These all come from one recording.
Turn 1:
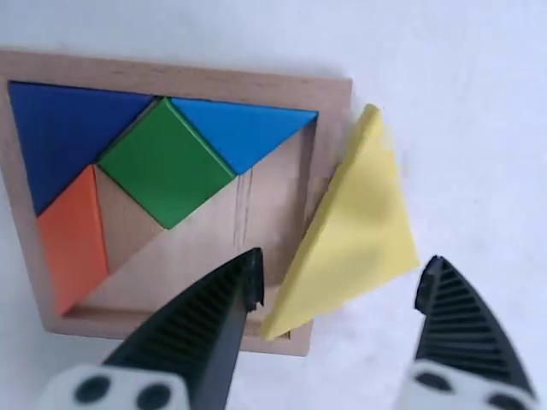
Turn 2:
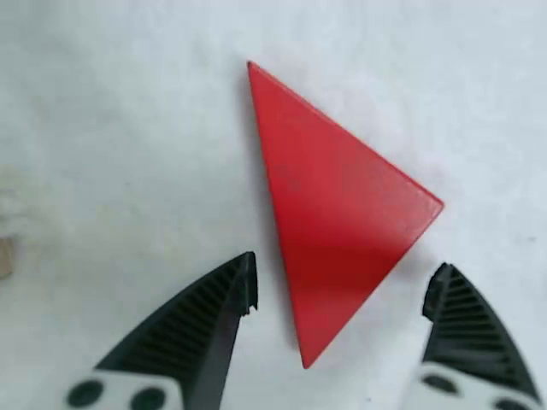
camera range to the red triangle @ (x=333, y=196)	0.11 metres
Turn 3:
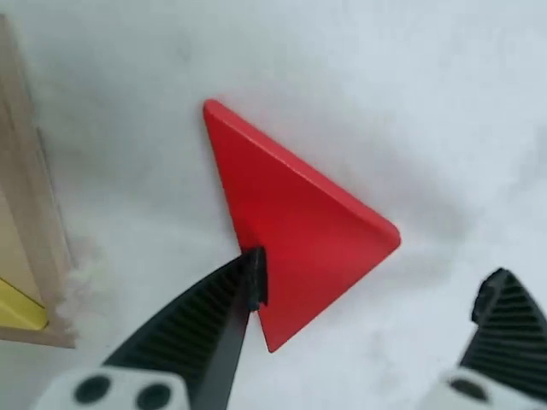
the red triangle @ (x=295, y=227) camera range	0.11 metres
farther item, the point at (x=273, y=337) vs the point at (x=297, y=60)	The point at (x=273, y=337)
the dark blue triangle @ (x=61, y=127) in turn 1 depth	0.13 metres
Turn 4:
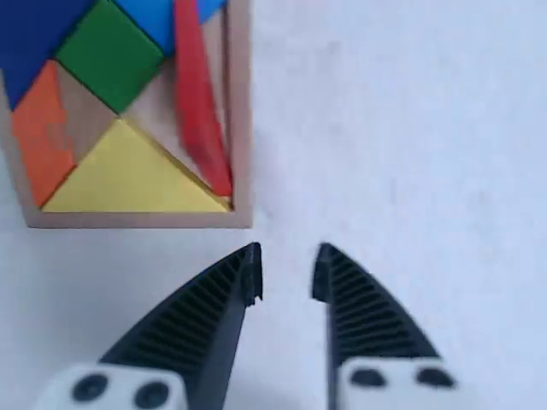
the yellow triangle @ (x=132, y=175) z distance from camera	0.19 metres
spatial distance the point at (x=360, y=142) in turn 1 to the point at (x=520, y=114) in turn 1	0.05 metres
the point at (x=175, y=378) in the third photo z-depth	0.08 metres
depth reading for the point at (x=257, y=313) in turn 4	0.23 metres
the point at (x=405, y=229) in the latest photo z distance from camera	0.20 metres
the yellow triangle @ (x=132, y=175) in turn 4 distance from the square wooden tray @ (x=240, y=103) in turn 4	0.07 metres
